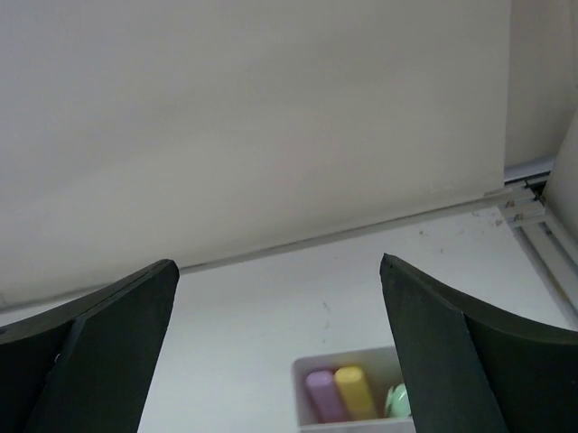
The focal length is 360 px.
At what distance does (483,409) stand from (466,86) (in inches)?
17.49

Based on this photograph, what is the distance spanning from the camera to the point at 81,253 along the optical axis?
66.4 centimetres

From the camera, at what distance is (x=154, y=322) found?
0.407 ft

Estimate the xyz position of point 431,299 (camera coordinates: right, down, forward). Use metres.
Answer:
(0.039, 0.022, 0.098)

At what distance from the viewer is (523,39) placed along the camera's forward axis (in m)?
0.408

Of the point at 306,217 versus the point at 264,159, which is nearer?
the point at 264,159

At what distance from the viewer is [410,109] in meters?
0.451

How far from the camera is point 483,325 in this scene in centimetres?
7.6

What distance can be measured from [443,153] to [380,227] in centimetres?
14.2

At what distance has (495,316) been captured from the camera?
83mm

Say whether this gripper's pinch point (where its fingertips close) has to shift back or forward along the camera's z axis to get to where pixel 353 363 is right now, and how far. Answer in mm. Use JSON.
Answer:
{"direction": "forward", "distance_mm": 138}

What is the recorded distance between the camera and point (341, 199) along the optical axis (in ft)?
1.803

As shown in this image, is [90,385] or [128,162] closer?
[90,385]

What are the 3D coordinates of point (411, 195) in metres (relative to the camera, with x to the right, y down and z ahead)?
(0.182, -0.036, 0.539)

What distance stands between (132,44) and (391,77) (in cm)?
30.7

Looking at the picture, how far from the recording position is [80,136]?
1.631ft

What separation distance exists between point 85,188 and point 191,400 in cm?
36.0

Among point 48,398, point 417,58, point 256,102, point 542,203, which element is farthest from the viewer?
point 542,203

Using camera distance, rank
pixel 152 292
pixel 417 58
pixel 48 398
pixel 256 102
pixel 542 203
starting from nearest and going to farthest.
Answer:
pixel 48 398 → pixel 152 292 → pixel 417 58 → pixel 256 102 → pixel 542 203

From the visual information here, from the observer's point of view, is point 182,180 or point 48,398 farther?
point 182,180

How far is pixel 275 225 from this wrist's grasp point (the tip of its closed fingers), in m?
0.442

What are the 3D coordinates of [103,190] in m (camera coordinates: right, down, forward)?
(-0.296, -0.045, 0.560)

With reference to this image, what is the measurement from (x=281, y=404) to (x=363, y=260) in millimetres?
222

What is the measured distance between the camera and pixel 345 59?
1.356ft

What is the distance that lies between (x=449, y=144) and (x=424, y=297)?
1.427 ft

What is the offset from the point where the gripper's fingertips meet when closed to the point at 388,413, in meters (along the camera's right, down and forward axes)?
(0.078, 0.125, 0.113)

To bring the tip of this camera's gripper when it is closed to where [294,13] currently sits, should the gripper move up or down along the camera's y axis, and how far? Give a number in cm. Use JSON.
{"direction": "up", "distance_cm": 24.2}
